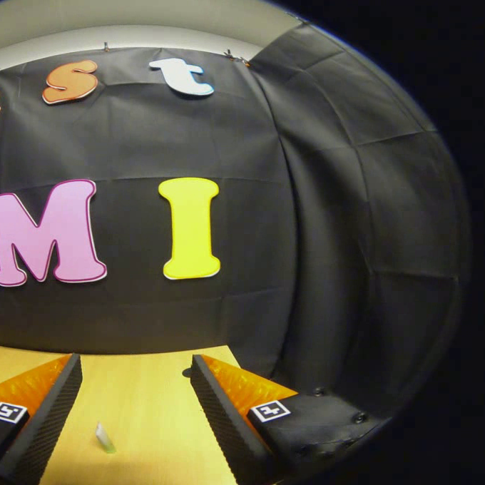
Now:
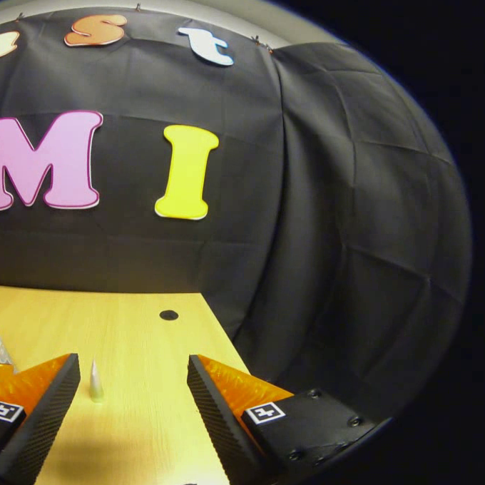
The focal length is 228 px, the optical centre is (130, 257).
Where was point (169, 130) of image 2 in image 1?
[164, 187]
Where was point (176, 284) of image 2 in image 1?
[200, 341]
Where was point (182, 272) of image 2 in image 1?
[204, 328]
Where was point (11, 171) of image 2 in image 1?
[19, 249]
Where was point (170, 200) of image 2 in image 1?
[178, 262]
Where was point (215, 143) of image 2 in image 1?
[215, 189]
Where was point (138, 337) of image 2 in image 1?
[159, 400]
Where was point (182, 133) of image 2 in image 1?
[178, 186]
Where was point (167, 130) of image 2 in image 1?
[162, 186]
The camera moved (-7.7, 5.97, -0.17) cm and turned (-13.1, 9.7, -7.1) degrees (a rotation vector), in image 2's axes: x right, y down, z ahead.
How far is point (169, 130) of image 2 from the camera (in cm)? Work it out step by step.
Same point in image 1: (164, 187)
Lens distortion: too large to triangulate
Depth by eye ≈ 53.2 cm
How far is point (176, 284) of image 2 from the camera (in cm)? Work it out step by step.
Same point in image 1: (200, 341)
Lens distortion: too large to triangulate
Depth by eye ≈ 74.1 cm
